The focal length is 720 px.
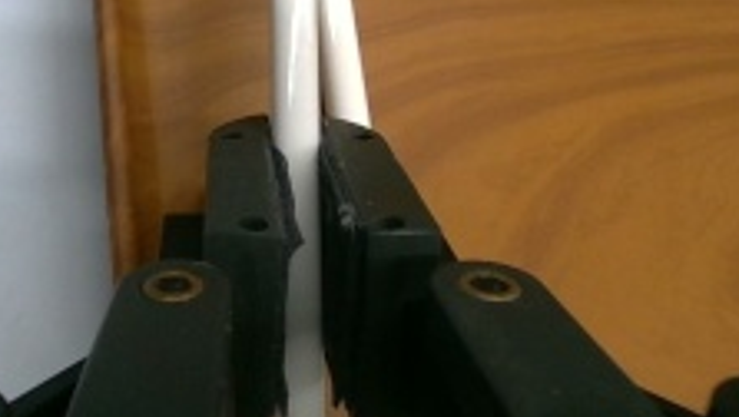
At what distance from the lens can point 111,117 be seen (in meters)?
0.090

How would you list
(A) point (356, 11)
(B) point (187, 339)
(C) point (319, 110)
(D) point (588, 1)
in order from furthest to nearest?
(D) point (588, 1) → (A) point (356, 11) → (C) point (319, 110) → (B) point (187, 339)

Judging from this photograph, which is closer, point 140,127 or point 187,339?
point 187,339

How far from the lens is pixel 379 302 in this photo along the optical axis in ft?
0.260

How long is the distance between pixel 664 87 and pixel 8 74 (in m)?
0.129

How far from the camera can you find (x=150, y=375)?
0.059m

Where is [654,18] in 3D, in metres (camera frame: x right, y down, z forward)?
(0.059, -0.041, 0.163)

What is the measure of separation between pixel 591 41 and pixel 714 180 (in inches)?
1.53

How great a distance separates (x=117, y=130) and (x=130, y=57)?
0.059 ft

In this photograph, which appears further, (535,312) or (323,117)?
(323,117)

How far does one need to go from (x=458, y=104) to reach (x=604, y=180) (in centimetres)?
3.4

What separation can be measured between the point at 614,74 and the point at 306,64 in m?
0.082

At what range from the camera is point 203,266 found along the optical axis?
7.3cm

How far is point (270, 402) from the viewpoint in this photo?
8.0 centimetres

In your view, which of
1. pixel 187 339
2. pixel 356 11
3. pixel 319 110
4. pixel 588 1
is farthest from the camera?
pixel 588 1

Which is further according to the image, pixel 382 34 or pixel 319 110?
pixel 382 34

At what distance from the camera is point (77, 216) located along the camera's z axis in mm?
98

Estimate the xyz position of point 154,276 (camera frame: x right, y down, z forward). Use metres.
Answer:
(-0.022, 0.007, 0.071)

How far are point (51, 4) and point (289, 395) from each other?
67 mm

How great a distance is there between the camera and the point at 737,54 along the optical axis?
17.4 centimetres

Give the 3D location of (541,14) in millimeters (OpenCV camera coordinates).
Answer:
(33, -38, 147)

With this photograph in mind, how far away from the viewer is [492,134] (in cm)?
13.5

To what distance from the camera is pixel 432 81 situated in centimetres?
13.1
